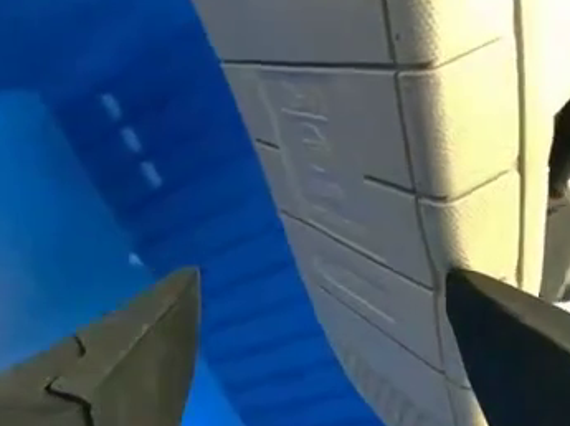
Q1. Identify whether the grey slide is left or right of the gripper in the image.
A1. right

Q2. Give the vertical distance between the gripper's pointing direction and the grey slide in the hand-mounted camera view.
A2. 2.1 in up

